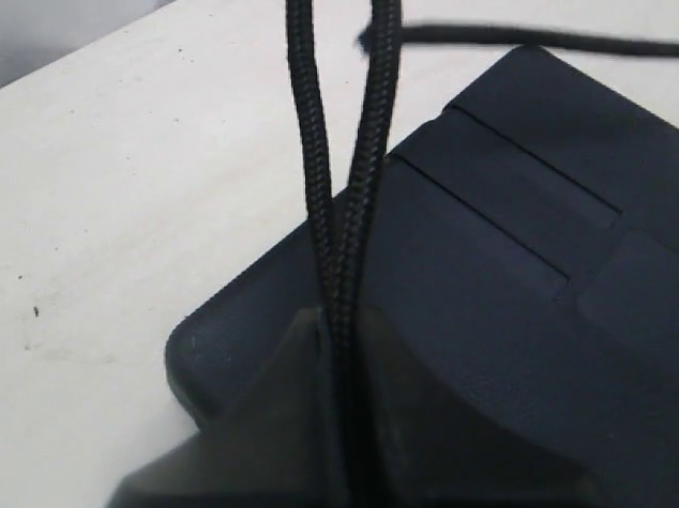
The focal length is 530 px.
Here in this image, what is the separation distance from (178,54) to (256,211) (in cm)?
13.2

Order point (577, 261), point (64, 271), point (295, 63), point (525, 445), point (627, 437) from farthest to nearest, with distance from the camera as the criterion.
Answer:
point (64, 271) → point (577, 261) → point (627, 437) → point (295, 63) → point (525, 445)

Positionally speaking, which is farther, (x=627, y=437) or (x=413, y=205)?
(x=413, y=205)

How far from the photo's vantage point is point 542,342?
0.165 metres

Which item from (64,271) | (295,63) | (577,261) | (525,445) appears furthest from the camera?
(64,271)

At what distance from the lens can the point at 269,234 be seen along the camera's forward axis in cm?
25.9

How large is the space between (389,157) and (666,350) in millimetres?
112

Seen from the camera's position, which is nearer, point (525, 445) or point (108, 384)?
point (525, 445)

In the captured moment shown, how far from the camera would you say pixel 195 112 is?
0.299 m

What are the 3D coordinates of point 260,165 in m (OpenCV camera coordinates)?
(-0.042, -0.048, 0.282)

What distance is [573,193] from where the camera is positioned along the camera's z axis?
0.641ft

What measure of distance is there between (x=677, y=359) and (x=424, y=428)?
133 millimetres

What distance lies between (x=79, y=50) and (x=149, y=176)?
0.115 meters

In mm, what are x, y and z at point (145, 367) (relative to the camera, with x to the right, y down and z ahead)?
(-81, 47, 224)

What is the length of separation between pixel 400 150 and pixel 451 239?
0.142 ft

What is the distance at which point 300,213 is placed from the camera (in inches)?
10.51

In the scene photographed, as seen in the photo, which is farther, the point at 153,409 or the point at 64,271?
the point at 64,271

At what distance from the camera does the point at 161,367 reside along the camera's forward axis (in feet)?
0.736

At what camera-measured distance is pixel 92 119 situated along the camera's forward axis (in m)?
0.294

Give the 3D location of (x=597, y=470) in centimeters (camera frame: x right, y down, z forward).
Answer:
(7.0, 5.8, 14.7)

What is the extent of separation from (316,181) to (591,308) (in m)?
0.104

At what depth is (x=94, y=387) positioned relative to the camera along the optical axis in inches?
8.64

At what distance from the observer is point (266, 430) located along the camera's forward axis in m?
0.069
